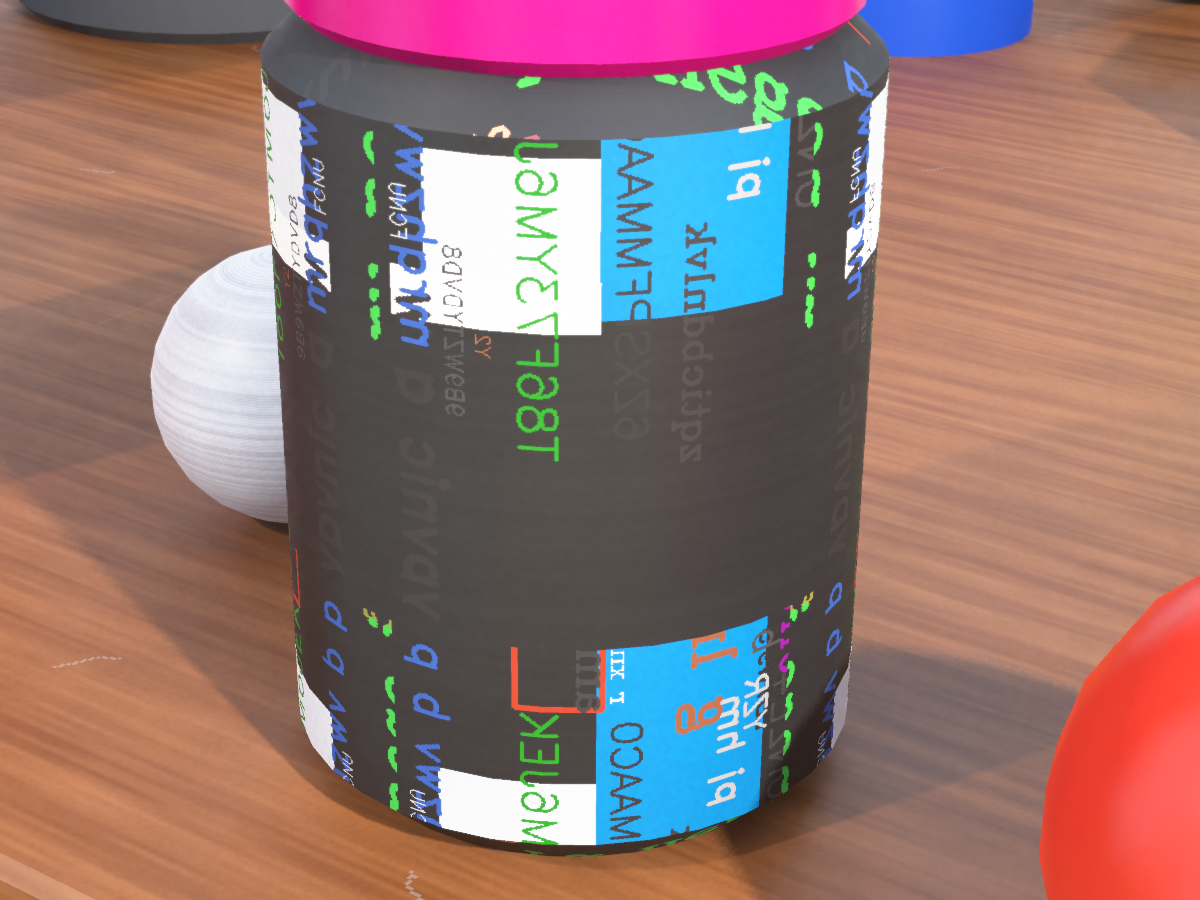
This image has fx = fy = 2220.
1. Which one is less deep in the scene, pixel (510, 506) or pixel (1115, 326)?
Pixel (510, 506)
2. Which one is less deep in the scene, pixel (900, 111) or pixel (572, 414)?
Pixel (572, 414)
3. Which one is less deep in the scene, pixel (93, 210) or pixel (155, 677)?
Pixel (155, 677)
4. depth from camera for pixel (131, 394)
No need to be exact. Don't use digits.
Thirty-nine centimetres
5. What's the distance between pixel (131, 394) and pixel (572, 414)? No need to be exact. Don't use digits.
Seventeen centimetres
